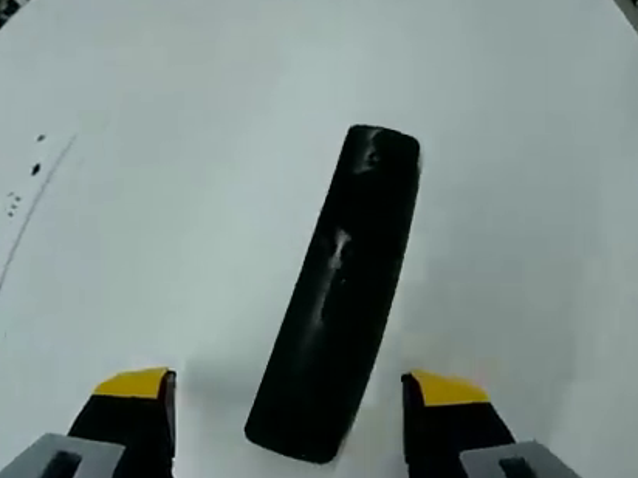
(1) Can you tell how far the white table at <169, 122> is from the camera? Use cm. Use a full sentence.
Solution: In camera coordinates, the white table at <169, 122> has a depth of 19.6 cm.
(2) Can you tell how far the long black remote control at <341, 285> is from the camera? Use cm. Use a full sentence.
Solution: In camera coordinates, the long black remote control at <341, 285> has a depth of 13.3 cm.
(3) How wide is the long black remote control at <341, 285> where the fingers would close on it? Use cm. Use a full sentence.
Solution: In reality, the long black remote control at <341, 285> is 4.2 cm wide.
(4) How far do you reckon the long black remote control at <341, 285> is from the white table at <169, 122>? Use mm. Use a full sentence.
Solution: Measured point to point, the long black remote control at <341, 285> and the white table at <169, 122> are 147 mm apart.
